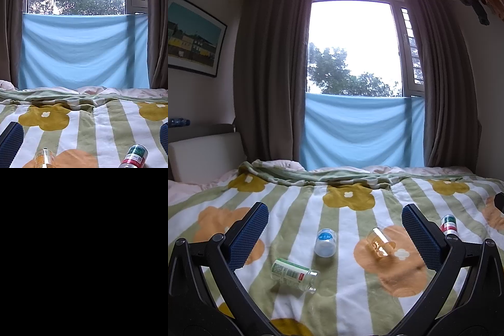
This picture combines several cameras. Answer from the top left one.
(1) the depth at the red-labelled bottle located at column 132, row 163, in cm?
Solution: ~37.9 cm.
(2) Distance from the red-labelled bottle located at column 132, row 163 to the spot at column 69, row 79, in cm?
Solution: ~103.0 cm.
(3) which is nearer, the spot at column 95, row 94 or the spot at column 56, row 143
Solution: The spot at column 56, row 143.
